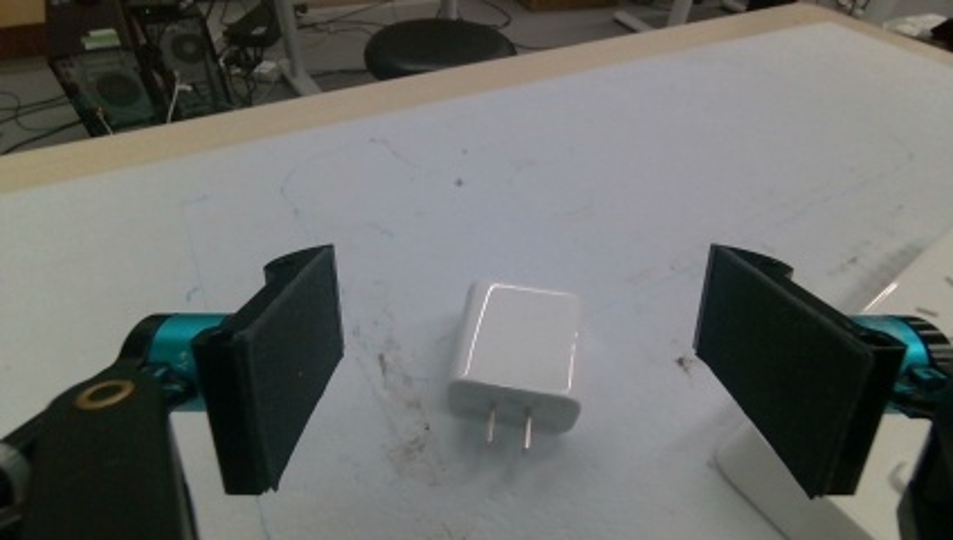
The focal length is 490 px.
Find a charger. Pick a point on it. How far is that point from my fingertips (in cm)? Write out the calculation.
Where the fingertips would meet: at (518, 302), depth ≈ 11.4 cm
Charger: at (511, 385), depth ≈ 16.6 cm
Ahead = object depth − fingertip depth = 16.6 − 11.4 = 5.2 cm
Right of the fingertips ≈ 0.2 cm
Down from the fingertips ≈ 3.2 cm
Straight-line distance = √(ahead² + right² + down²) = √(5.2² + 0.2² + 3.2²) = 6.1 cm
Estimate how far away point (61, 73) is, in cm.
106.3
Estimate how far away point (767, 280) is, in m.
0.085
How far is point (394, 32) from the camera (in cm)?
100.1
